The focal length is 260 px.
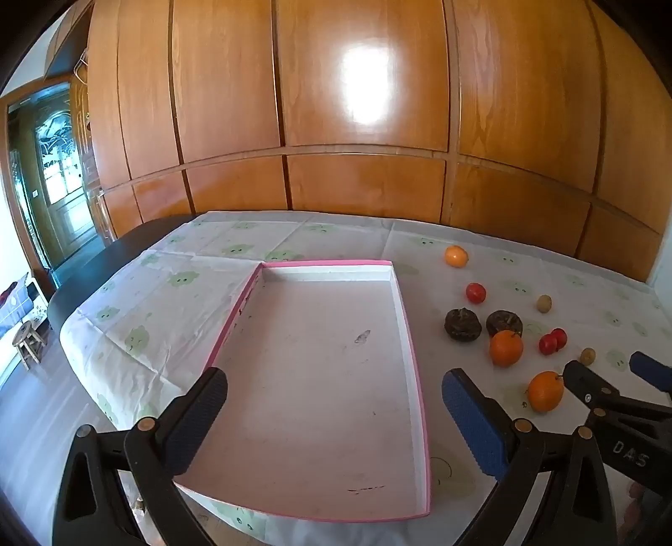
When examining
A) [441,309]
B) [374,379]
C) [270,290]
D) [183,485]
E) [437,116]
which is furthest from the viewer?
[437,116]

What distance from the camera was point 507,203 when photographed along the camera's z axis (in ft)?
1.48

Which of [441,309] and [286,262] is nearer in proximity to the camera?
[441,309]

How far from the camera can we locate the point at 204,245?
0.50 metres

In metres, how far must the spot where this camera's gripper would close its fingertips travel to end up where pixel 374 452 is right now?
0.11

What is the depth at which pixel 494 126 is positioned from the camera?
1.197ft

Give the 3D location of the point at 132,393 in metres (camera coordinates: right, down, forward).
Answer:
(-0.232, 0.116, 0.212)

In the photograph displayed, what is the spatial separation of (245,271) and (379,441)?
319 millimetres

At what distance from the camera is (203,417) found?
80mm

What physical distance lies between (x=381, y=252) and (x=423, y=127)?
0.948 feet

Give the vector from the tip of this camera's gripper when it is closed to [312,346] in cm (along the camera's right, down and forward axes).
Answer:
(-2.3, 2.2, 13.6)

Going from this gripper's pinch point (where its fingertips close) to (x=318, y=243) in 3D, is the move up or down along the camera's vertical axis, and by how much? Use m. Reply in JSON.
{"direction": "up", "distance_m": 0.123}

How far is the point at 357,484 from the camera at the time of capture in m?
0.15

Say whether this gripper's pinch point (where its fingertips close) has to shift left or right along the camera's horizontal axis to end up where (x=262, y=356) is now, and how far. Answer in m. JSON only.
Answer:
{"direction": "left", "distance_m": 0.075}

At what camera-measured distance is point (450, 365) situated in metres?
0.24

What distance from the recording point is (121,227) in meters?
0.94

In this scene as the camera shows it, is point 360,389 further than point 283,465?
Yes

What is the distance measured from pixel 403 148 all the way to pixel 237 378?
0.52 m

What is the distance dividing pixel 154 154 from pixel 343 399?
95.4 centimetres

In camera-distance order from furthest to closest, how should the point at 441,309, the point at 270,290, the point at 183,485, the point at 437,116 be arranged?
the point at 437,116 → the point at 270,290 → the point at 441,309 → the point at 183,485

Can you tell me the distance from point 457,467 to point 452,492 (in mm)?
23

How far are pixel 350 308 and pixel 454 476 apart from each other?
0.22 metres

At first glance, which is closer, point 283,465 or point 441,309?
point 283,465

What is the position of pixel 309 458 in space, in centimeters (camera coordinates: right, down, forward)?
(-2.0, 13.0, 17.2)

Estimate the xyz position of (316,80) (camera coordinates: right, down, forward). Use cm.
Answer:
(-3.8, -46.1, 42.0)

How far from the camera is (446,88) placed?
354 millimetres

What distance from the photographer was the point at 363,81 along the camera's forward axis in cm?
39.7
